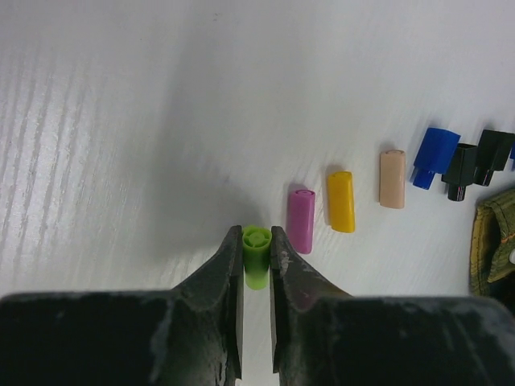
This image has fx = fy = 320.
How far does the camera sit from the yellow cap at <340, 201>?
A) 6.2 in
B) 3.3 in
A
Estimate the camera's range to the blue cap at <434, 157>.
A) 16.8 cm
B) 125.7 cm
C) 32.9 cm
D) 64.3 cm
A
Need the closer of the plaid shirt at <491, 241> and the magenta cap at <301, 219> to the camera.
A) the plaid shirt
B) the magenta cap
B
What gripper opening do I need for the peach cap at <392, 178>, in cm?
1.3 cm
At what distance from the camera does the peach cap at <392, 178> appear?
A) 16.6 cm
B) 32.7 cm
A
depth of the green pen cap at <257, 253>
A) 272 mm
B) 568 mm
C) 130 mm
C
